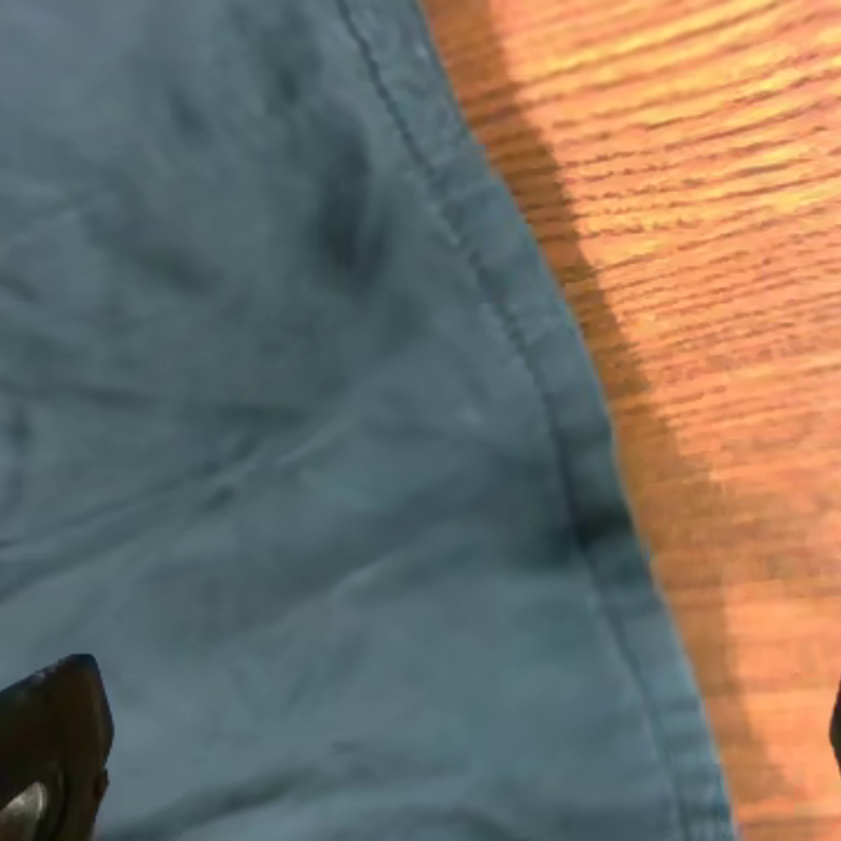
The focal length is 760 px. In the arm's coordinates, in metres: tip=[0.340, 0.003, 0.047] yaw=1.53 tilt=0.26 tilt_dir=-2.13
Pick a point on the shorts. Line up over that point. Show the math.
Shorts: at (554, 421)
Where the gripper would land: (557, 503)
Gap right in the picture ≈ -0.002 m
Gap up in the picture ≈ 0.017 m
Picture right, in the arm's axes = (cos(yaw), sin(yaw)) = (cos(1.53), sin(1.53)) = (0.041, 0.999)
Picture up, in the arm's axes = (-sin(yaw), cos(yaw)) = (-0.999, 0.041)
Move = gap right × picture right + gap up × picture up = -0.002 × (0.041, 0.999) + 0.017 × (-0.999, 0.041) = (-0.017, -0.001) m
Target = tip + move = (0.340, 0.003) + (-0.017, -0.001) = (0.323, 0.002) m
Length of the move = √((-0.017)² + (-0.001)²) = 0.017 m
Lined up already (within 0.02 m)? 0.017 < 0.02, so yes
